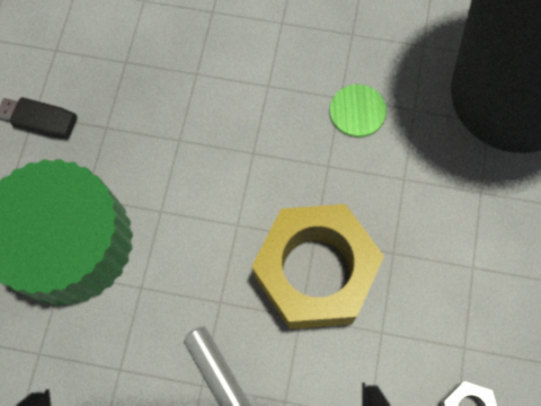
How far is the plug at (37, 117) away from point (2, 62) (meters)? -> roughly 0.034 m
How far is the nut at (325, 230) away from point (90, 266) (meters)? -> roughly 0.079 m
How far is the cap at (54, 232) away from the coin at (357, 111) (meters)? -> roughly 0.120 m
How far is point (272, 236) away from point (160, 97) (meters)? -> roughly 0.080 m
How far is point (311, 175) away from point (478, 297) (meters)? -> roughly 0.076 m
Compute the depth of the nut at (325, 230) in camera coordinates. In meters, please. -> That's 0.229 m.
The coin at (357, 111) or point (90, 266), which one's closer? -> Point (90, 266), it seems.
